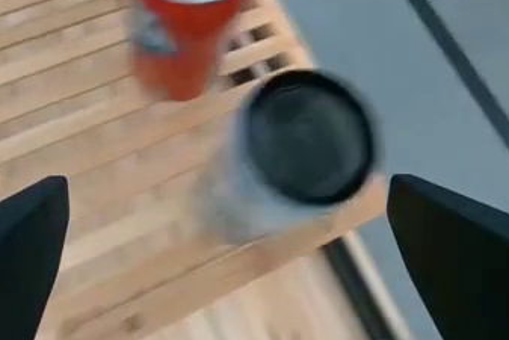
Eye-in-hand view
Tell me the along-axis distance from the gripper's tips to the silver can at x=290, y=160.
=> 70 millimeters.
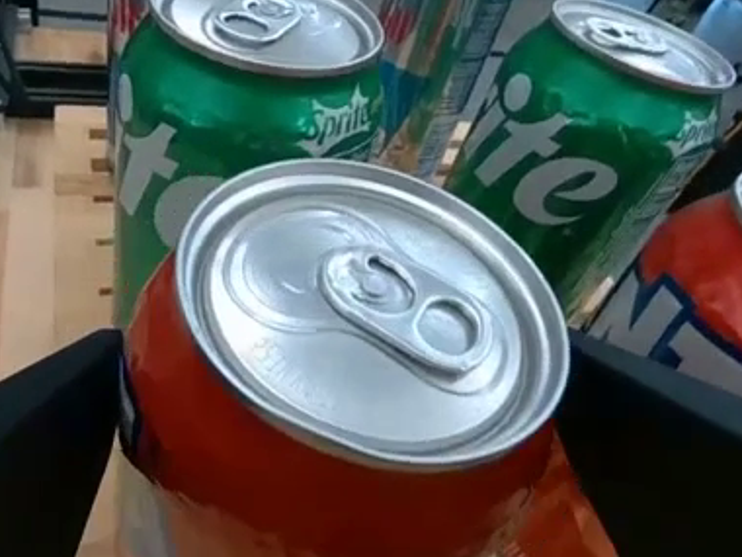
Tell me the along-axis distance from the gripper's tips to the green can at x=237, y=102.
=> 38 millimeters.
